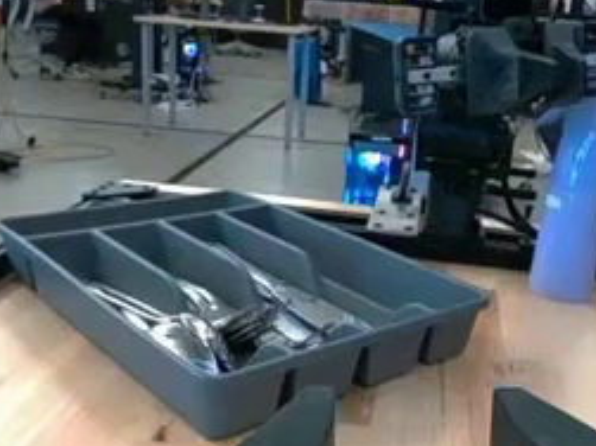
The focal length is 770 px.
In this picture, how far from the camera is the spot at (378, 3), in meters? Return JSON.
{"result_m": 2.179}
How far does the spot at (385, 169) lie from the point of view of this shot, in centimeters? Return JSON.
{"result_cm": 270.2}
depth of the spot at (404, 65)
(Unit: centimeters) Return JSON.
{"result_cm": 57.0}
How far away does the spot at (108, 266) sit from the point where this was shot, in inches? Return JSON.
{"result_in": 24.1}
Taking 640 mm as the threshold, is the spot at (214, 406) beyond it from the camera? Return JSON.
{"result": false}
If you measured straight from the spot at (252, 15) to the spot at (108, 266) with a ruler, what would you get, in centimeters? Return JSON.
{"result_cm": 456.1}
